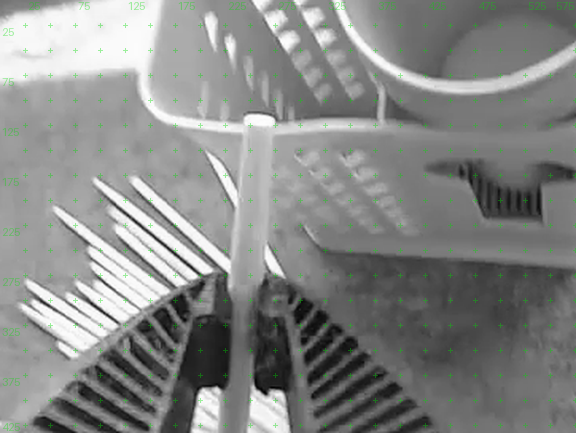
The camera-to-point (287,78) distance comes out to 31.9 centimetres.
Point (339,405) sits 9.7 centimetres from the camera.
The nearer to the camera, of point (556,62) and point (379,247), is point (556,62).
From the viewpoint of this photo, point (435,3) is 22.7 centimetres away.
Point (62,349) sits 39.8 centimetres from the camera.
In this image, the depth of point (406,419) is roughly 9.3 centimetres.
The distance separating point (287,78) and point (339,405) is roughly 23.9 centimetres.
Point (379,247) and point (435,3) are 14.7 centimetres apart.
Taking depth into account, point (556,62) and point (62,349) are 31.9 centimetres apart.
